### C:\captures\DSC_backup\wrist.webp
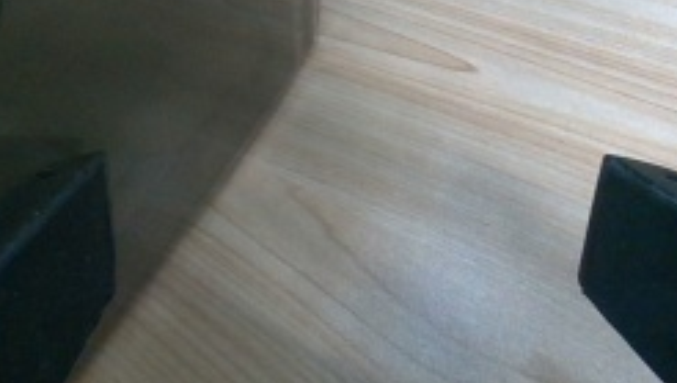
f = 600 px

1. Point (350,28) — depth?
Point (350,28) sits about 0.182 m away.
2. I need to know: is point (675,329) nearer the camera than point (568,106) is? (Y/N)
Y
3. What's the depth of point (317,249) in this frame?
Looks like 0.144 m.
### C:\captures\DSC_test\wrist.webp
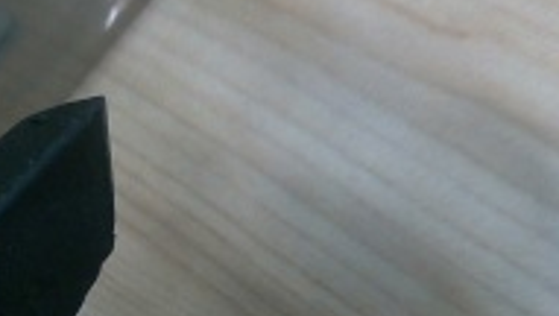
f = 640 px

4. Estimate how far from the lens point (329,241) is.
That's 0.134 m.
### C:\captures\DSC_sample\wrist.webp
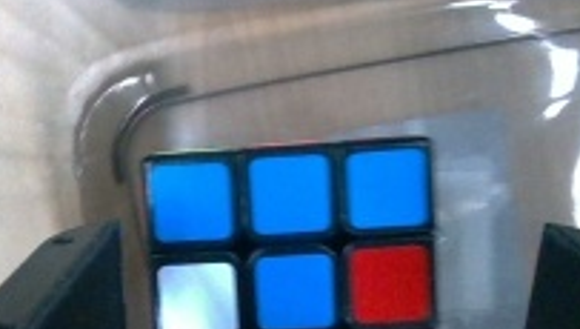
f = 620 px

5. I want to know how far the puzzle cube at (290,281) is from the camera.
The puzzle cube at (290,281) sits about 0.119 m away.
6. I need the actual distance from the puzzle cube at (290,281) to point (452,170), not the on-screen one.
They're about 0.080 m apart.
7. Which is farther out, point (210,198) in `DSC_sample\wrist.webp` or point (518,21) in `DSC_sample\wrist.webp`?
Point (518,21) in `DSC_sample\wrist.webp` is the farther one.
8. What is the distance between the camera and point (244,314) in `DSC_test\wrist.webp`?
About 0.130 m from the camera.
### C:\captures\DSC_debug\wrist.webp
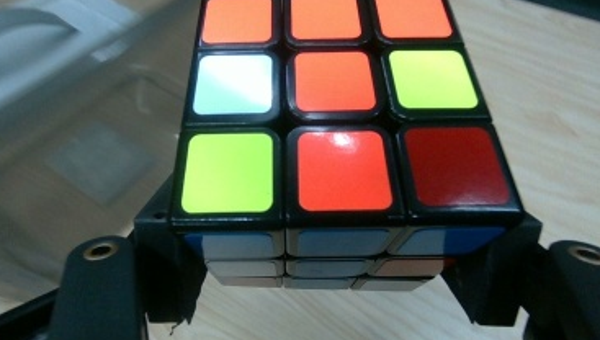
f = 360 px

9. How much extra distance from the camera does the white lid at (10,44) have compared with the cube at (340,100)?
Roughly 0.262 m.
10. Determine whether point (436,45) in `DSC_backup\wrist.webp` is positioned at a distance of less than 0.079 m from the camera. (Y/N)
N
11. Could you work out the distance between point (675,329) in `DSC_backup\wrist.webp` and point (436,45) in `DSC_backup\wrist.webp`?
About 0.113 m.
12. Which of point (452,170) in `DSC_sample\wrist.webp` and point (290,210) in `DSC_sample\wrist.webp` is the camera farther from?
Point (452,170) in `DSC_sample\wrist.webp`.
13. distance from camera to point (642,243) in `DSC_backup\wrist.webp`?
Its depth is about 0.086 m.
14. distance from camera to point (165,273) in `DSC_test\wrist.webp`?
That's 0.133 m.
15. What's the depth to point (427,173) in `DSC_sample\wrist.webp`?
It's about 0.117 m away.
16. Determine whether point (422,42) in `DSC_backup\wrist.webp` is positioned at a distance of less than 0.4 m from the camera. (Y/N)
Y
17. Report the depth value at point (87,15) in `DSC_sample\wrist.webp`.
The depth is 0.178 m.
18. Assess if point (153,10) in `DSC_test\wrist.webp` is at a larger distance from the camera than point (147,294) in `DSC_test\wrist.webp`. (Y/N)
Y
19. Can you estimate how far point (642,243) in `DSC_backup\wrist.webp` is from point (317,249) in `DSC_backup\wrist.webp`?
Around 0.075 m, point to point.
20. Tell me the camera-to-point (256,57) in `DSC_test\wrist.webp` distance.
Looks like 0.152 m.
